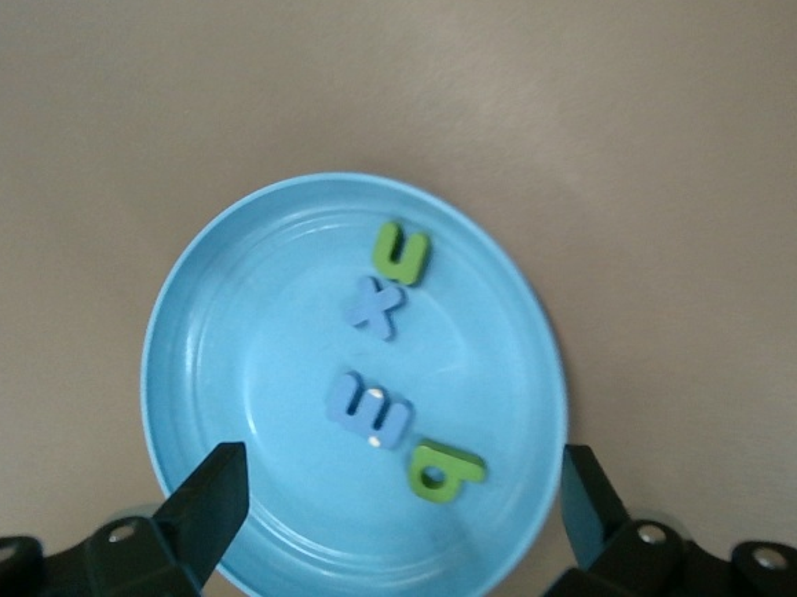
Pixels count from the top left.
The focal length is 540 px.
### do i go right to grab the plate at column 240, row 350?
no

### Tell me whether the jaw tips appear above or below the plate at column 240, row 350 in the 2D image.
below

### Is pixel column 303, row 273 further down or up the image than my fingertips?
up

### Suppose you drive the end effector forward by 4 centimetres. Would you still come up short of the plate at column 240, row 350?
yes

